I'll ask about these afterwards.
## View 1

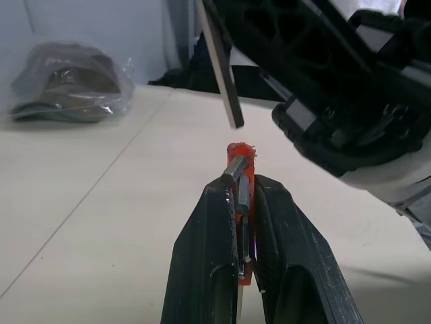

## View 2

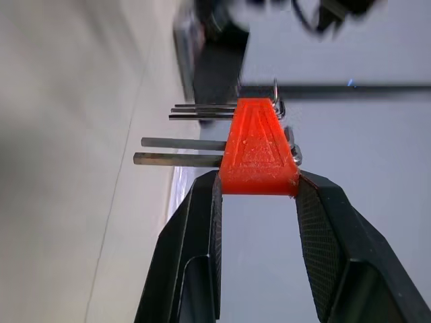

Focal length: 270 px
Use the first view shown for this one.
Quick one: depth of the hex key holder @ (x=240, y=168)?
0.088 m
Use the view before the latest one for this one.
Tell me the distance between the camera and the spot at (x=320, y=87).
0.093 m
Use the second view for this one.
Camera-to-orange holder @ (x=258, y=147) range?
0.103 m
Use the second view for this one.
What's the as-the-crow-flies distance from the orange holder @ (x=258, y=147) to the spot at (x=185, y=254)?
0.055 m
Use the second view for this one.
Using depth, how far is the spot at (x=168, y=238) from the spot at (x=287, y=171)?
0.048 m
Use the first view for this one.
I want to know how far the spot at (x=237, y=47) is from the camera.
0.085 m
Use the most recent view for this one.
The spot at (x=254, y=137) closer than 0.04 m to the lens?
no
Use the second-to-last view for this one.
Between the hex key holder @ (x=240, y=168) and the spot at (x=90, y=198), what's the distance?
0.272 m
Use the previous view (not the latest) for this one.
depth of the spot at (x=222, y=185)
0.080 m
